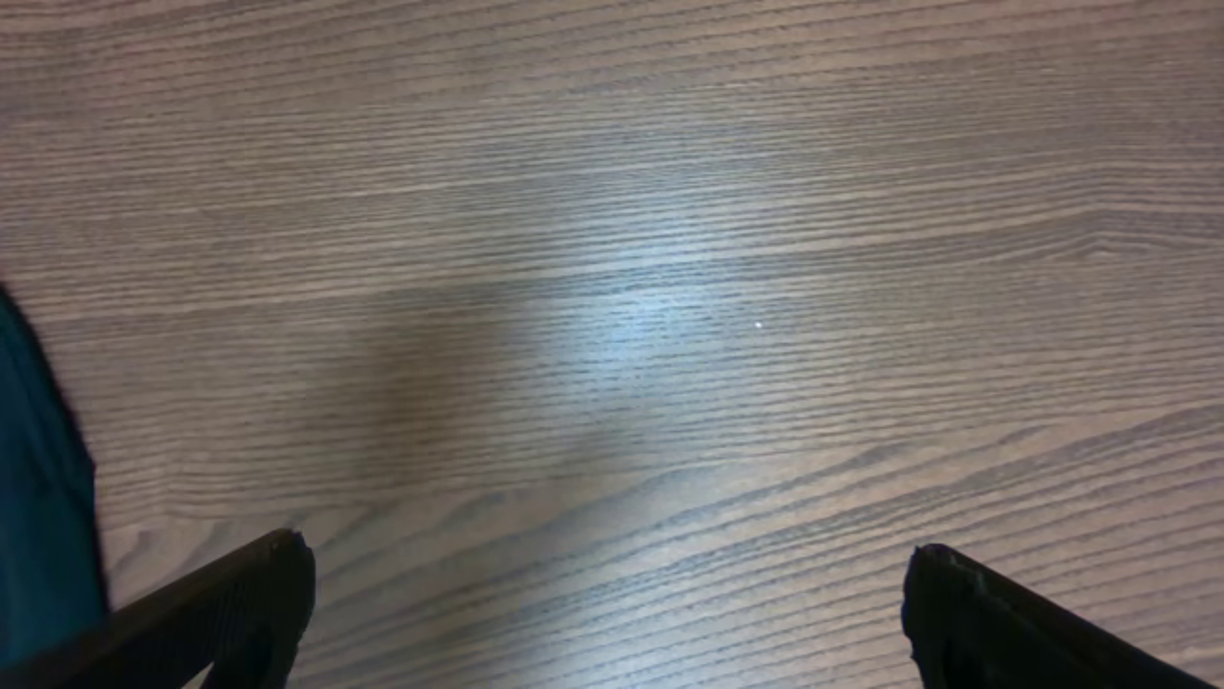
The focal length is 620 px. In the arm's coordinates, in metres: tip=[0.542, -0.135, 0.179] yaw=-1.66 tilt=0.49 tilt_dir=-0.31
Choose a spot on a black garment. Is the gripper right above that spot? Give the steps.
Black garment: pixel (52, 590)
Where the gripper would land: (563, 429)
Error right in the picture ≈ -0.205 m
Error up in the picture ≈ -0.065 m
Picture right, in the arm's axes = (cos(yaw), sin(yaw)) = (cos(-1.66), sin(-1.66)) = (-0.089, -0.996)
Picture up, in the arm's axes = (-sin(yaw), cos(yaw)) = (0.996, -0.089)
Move = error right * picture right + error up * picture up = -0.205 * (-0.089, -0.996) + (-0.065) * (0.996, -0.089) = (-0.046, 0.210) m
Target = tip + move = (0.542, -0.135) + (-0.046, 0.210) = (0.496, 0.075) m
Distance to move = sqrt((-0.046)^2 + 0.210^2) = 0.215 m
Lined up (within 0.02 m)? 0.215 >= 0.02, so no
